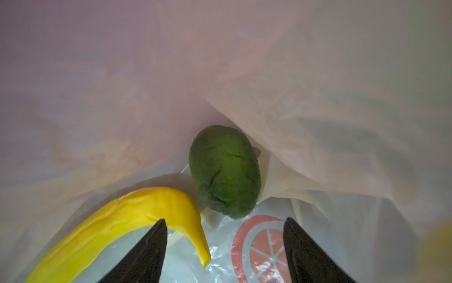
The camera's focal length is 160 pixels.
Q1. How much farther forward along the gripper's pointing direction is the bumpy green fruit than the fingertips, in centimeters? Format: JSON
A1. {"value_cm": 4.7}

Q2. How far does the bumpy green fruit sit to either side of the jaws, in centimeters? Format: JSON Count right as positive.
A2. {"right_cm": 0.2}

Q3. I'm the arm. In my wrist camera, how far is the bumpy green fruit above or below where I'm pointing, in centimeters? Format: JSON Use signs: + is up.
A3. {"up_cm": 1.3}

